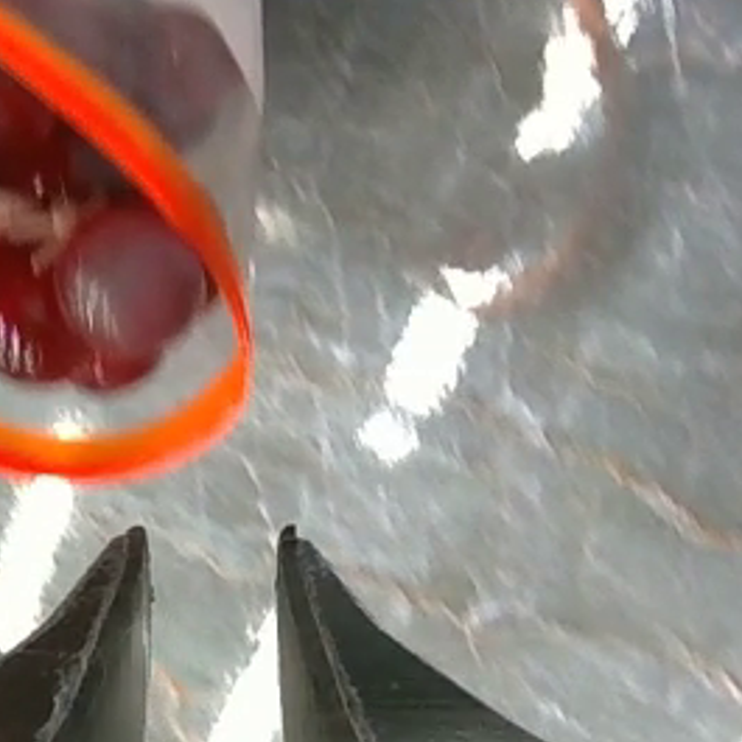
[request] How wide does the glossy red round fruit at <130, 281> measure?
[reply] around 1.9 cm
